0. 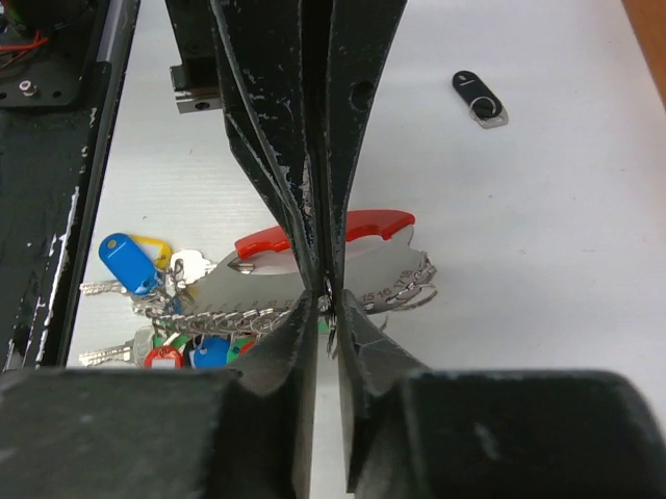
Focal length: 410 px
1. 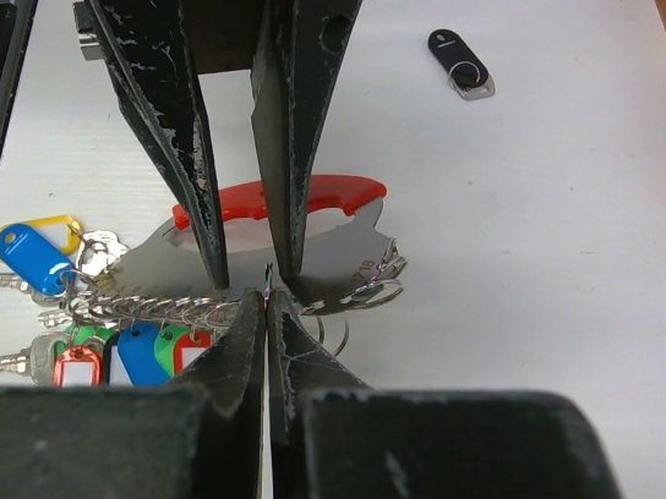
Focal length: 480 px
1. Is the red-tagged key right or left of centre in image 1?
left
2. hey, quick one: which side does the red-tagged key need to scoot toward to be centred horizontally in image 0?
right
